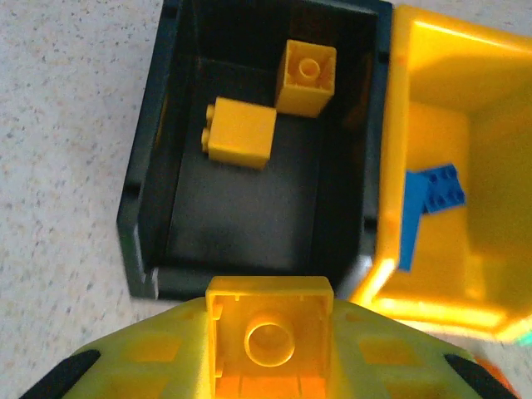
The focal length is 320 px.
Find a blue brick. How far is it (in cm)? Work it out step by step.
Position in the image: (416, 183)
Endpoints: (408, 271), (418, 174)
Size in pixels = sqrt((418 - 408)^2 + (271 - 174)^2) = 98 px
Physical size: about 6.3 cm
Depth = focal length * physical size / size in pixels = 320 * 6.3 / 98 = 20.6 cm
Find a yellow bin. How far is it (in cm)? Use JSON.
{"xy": [459, 96], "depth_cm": 23.8}
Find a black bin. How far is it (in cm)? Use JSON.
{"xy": [198, 218], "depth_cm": 22.0}
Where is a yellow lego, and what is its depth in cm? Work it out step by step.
Position in the image: (307, 68)
Endpoints: (301, 115), (312, 44)
Size in pixels = sqrt((312 - 301)^2 + (115 - 44)^2) = 72 px
Physical size: about 4.7 cm
Depth = focal length * physical size / size in pixels = 320 * 4.7 / 72 = 20.9 cm
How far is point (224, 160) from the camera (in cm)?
22.0
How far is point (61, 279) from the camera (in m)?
0.205
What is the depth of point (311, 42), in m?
0.204
